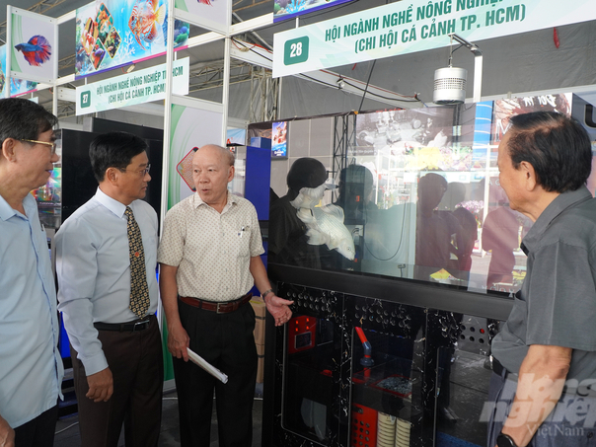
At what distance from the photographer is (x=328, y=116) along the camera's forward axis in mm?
2223

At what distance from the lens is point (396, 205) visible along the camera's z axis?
2.01 m

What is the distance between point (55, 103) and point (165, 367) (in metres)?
3.54

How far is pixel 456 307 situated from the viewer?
1784mm

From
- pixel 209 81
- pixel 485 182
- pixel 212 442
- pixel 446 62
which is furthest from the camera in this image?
pixel 209 81

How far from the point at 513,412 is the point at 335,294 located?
1.02 metres

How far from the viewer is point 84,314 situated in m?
1.76

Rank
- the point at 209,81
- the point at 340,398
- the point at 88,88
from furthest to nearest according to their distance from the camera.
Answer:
the point at 209,81
the point at 88,88
the point at 340,398

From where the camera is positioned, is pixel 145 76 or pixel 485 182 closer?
pixel 485 182

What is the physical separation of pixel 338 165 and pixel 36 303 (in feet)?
4.42

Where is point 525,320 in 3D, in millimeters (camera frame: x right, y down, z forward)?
(616, 262, 1271)

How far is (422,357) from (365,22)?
1.63 metres

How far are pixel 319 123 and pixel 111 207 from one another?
1.02m

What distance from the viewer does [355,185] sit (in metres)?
2.11

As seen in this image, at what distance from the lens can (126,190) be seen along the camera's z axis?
2034 mm

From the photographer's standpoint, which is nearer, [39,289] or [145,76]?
[39,289]

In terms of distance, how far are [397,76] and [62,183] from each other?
6.75m

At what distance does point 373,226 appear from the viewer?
2070 mm

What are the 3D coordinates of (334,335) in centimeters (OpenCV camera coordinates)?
(17, 53, 218)

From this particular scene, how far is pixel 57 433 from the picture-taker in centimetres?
291

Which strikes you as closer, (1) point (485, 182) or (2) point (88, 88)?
(1) point (485, 182)

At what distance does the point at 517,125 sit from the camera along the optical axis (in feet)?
4.21

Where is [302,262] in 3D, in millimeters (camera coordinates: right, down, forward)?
(22, 194, 2294)
